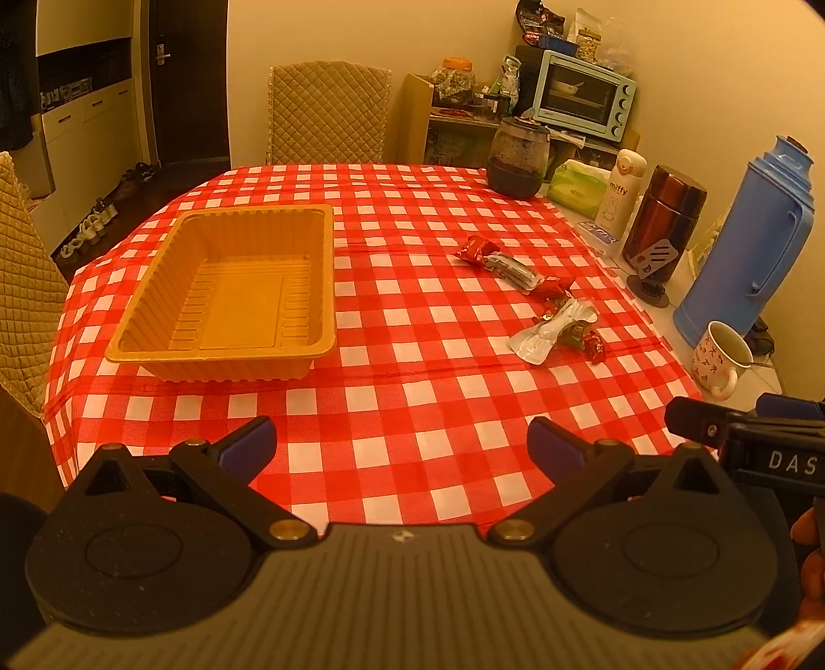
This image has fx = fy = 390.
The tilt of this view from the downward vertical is 46 degrees.
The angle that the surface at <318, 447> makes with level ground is 0 degrees.
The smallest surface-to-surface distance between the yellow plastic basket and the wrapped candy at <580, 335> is 10 in.
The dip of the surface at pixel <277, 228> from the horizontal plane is 74 degrees.
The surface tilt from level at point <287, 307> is 0 degrees.
